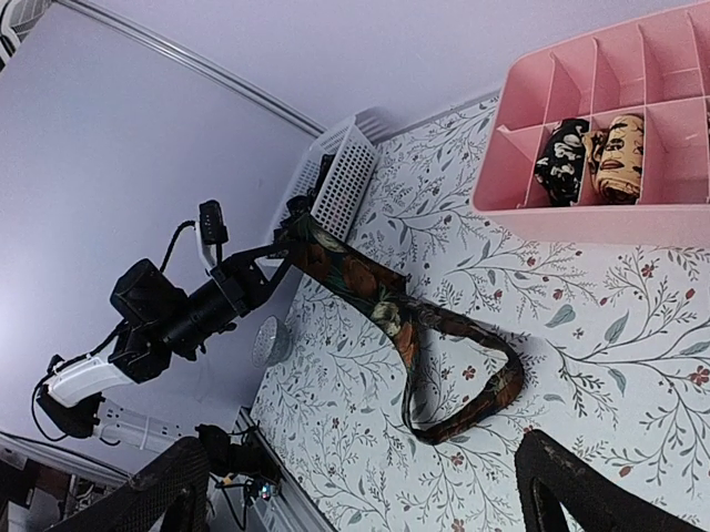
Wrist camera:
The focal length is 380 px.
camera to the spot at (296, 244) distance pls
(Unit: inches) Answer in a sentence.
It's roughly 18 in from the lens.
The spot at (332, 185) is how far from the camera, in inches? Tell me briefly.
29 in, roughly.
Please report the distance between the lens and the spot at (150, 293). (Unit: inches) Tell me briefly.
About 15 in.
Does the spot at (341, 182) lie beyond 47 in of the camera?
no
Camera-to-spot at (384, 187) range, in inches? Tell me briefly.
Depth: 29 in.
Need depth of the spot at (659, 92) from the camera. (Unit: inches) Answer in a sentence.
It's about 11 in away.
